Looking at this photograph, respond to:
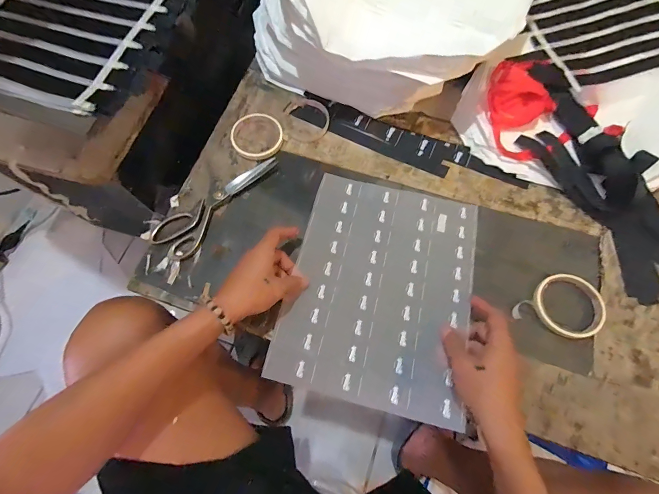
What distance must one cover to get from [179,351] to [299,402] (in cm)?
49.7

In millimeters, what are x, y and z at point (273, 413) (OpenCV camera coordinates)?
(-122, 364, 726)

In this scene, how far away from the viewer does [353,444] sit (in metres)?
0.76

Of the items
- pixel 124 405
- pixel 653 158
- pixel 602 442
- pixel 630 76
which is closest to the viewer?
pixel 124 405

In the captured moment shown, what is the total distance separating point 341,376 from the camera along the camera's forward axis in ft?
1.43

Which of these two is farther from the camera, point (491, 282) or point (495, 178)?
point (495, 178)

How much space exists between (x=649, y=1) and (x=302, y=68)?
25.58 inches

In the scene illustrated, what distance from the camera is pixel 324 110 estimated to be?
1.939 ft

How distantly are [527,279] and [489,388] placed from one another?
198mm

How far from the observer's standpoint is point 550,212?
0.52 m

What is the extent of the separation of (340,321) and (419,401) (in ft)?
0.46

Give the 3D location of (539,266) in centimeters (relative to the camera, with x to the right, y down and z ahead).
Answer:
(31.5, 2.8, 49.2)

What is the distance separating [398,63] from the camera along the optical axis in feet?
1.58

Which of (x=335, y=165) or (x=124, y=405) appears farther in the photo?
(x=335, y=165)

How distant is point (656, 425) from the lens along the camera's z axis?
1.345 feet

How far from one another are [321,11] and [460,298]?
0.45 m

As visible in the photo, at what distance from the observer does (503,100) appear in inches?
20.38

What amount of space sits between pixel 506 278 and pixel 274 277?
33.6 centimetres

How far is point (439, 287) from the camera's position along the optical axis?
1.552 feet

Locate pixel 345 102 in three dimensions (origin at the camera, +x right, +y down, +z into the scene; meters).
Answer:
(0.029, -0.262, 0.590)

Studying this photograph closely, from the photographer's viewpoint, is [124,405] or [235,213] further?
[235,213]

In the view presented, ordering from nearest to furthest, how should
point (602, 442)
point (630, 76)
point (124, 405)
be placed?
point (124, 405)
point (602, 442)
point (630, 76)

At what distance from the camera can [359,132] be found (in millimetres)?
584
